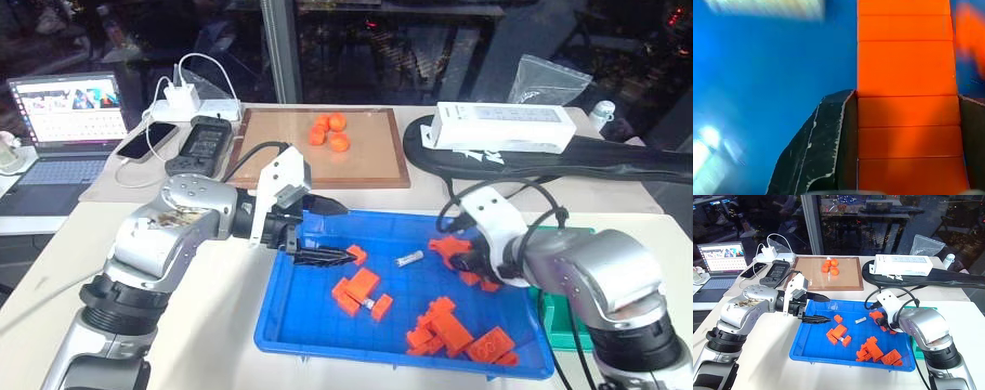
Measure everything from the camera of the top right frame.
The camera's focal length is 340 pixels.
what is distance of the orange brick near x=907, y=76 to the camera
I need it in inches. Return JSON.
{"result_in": 4.2}
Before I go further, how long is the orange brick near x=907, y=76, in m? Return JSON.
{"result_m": 0.031}
